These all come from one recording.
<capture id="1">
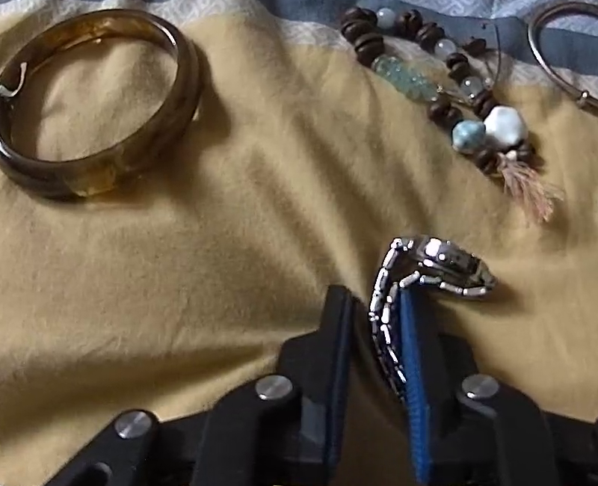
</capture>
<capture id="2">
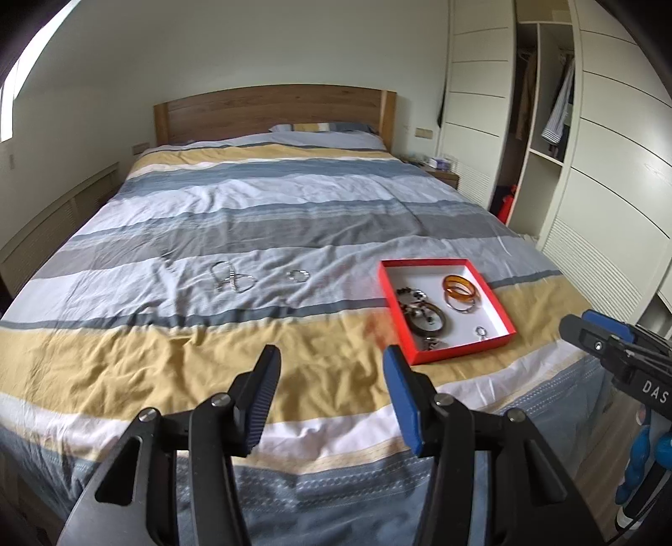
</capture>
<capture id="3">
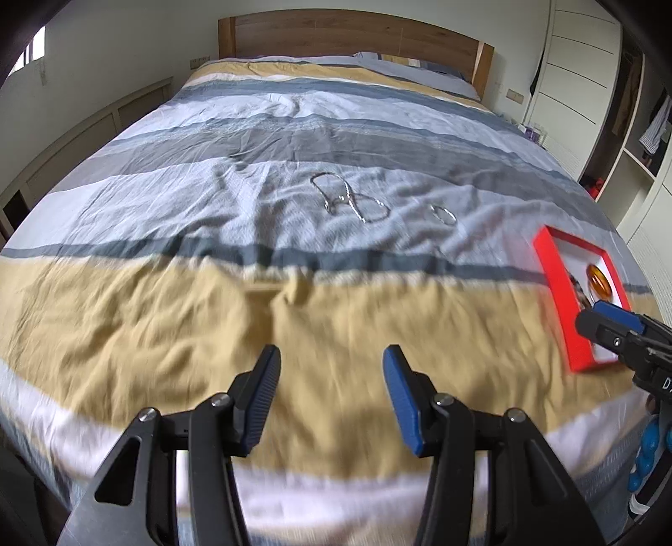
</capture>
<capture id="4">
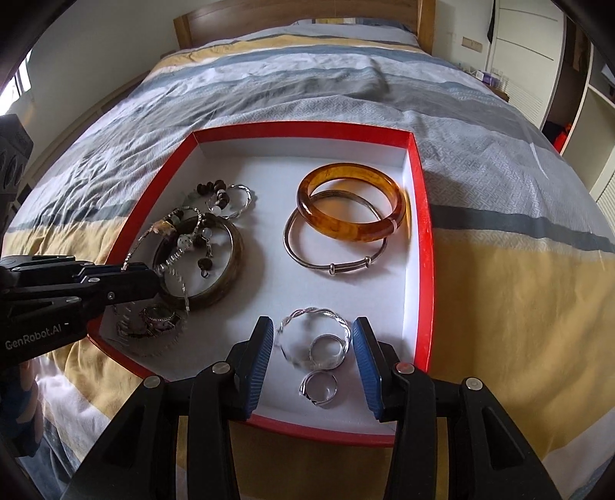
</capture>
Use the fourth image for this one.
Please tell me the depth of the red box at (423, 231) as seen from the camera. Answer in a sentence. The depth of the red box at (423, 231) is 0.119 metres.
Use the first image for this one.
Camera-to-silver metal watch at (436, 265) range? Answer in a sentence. The camera is separated from the silver metal watch at (436, 265) by 0.111 metres.
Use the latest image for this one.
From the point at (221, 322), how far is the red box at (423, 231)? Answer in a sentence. The vector from the point at (221, 322) to the red box at (423, 231) has a length of 0.129 metres.
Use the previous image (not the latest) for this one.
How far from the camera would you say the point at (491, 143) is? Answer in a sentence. The estimated depth of the point at (491, 143) from the camera is 0.549 metres.
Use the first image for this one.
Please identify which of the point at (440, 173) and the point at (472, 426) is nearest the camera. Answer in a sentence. Looking at the point at (440, 173) and the point at (472, 426), the camera sits closer to the point at (472, 426).
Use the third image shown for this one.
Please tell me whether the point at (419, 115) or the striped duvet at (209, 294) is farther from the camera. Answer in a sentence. Of the point at (419, 115) and the striped duvet at (209, 294), the camera is farther from the point at (419, 115).
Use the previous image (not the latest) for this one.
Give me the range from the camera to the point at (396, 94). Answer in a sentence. The camera's distance to the point at (396, 94) comes out to 0.800 metres.
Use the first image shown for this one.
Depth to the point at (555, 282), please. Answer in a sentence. The camera is separated from the point at (555, 282) by 0.113 metres.
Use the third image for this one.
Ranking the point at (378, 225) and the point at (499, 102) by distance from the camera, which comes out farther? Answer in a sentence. Checking the point at (378, 225) against the point at (499, 102), the farther from the camera turns out to be the point at (499, 102).
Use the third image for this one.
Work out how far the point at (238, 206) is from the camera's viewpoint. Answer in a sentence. From where the picture was taken, the point at (238, 206) is about 0.275 metres away.
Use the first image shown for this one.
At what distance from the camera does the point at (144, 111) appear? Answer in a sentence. The distance from the camera to the point at (144, 111) is 0.131 metres.
